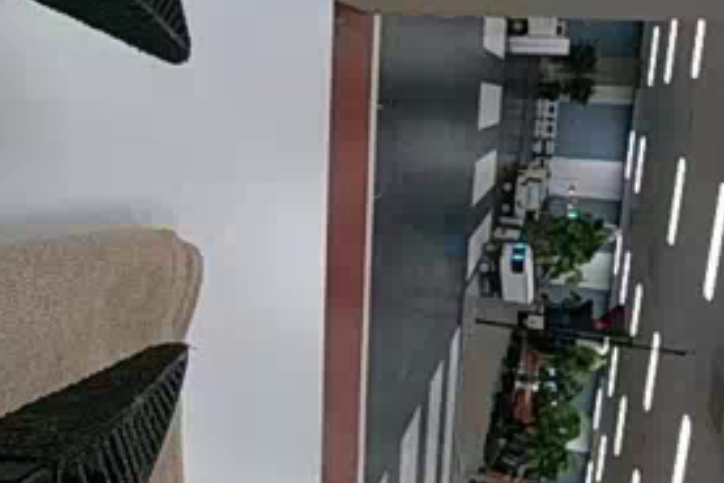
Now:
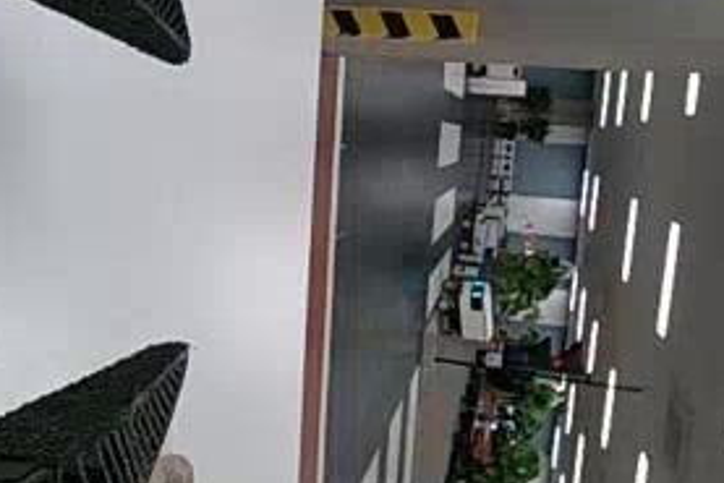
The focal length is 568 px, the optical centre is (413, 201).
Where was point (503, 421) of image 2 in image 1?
[544, 382]
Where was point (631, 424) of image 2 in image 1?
[674, 387]
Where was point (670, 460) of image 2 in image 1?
[713, 422]
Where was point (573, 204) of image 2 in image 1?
[618, 166]
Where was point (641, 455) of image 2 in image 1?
[684, 417]
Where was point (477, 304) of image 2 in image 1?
[518, 266]
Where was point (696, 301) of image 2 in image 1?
out of view
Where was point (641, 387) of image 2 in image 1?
[685, 350]
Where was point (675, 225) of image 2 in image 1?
out of view
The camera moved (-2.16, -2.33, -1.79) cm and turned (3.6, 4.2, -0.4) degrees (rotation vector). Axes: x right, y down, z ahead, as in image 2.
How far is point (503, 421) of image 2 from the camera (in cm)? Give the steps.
Match in image 1: (544, 382)
Lens distortion: small
With the camera's turn undone = (544, 382) rotated by (-3.6, -4.2, 0.4) degrees = (502, 420)
Disparity in x = 502 − 503 = -1 px, too small to triangulate
Depth ≈ 1157.5 cm
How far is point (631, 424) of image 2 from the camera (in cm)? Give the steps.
Match in image 1: (674, 387)
Lens distortion: small
With the camera's turn undone = (674, 387) rotated by (-3.6, -4.2, 0.4) degrees = (629, 423)
Disparity in x = 629 − 631 = -2 px, too small to triangulate
Depth ≈ 729.6 cm
